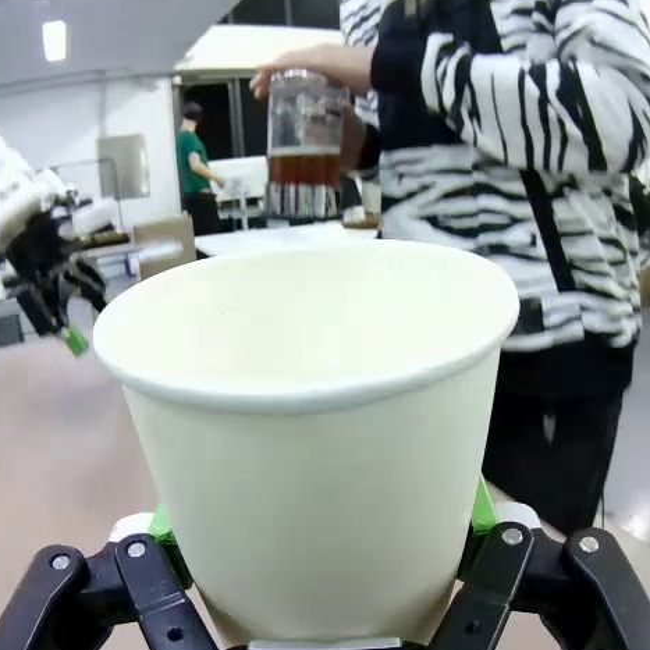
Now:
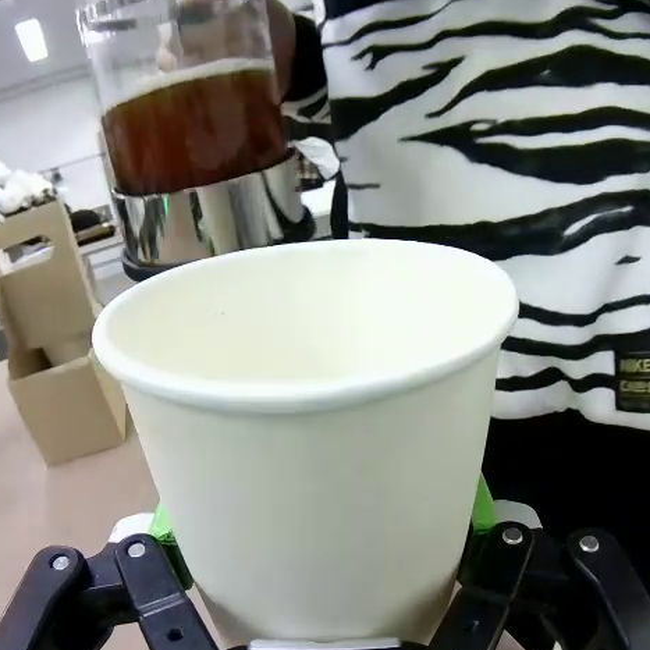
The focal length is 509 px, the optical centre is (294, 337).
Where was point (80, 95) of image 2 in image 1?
[87, 100]
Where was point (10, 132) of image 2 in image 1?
[16, 126]
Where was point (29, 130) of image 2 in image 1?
[35, 126]
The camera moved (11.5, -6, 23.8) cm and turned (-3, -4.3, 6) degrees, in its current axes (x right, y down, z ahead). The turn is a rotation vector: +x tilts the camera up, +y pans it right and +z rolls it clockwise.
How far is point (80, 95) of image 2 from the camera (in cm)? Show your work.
Match in image 1: (87, 100)
Lens distortion: too large to triangulate
Estimated depth ≈ 528.7 cm
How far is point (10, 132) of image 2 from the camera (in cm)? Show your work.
Match in image 1: (16, 126)
Lens distortion: too large to triangulate
Estimated depth ≈ 507.4 cm
